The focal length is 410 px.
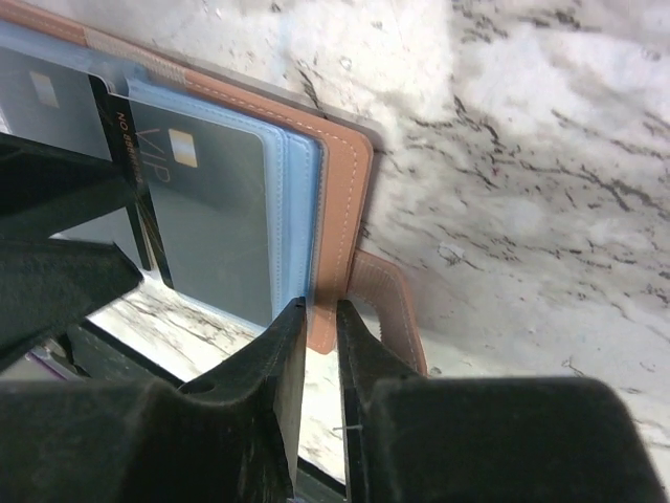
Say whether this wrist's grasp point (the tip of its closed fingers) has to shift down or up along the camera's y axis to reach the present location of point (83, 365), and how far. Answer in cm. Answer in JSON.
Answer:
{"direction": "down", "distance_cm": 8.8}

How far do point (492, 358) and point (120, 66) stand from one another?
149 mm

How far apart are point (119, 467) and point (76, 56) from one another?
13.8 cm

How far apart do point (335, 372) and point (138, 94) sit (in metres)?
0.13

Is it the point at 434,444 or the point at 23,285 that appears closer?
the point at 434,444

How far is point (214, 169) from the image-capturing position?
0.408ft

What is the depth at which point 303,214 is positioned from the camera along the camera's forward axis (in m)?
0.12

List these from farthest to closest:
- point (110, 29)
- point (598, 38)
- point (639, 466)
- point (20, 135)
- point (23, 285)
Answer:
point (20, 135)
point (110, 29)
point (23, 285)
point (598, 38)
point (639, 466)

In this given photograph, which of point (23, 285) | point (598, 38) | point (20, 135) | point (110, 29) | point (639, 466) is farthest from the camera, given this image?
point (20, 135)

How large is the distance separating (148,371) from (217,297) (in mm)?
201

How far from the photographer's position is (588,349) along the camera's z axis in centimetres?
11.5

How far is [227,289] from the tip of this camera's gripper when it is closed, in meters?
0.04

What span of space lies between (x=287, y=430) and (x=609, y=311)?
0.09 metres

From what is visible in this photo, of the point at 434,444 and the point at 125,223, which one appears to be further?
the point at 125,223

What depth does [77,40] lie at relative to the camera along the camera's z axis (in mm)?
129

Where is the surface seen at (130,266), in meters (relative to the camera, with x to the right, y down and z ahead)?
(-0.056, 0.003, 0.111)

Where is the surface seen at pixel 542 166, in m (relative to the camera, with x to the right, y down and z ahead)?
(0.046, -0.020, 0.091)

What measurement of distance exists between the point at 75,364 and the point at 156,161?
1.177ft

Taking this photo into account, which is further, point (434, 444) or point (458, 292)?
point (458, 292)

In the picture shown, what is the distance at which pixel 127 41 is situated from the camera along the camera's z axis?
124 mm

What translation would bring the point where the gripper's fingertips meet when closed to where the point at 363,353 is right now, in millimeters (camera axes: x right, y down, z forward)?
(12, 3, -56)

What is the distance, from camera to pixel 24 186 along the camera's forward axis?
5.01 inches

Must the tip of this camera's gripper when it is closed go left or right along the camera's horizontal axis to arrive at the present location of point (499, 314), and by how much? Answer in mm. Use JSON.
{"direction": "right", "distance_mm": 54}

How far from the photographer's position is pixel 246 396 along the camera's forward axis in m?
0.06

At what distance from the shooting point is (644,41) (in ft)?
0.23

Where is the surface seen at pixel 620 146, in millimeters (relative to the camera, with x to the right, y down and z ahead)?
(57, -22, 82)

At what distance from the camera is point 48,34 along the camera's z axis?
0.13 meters
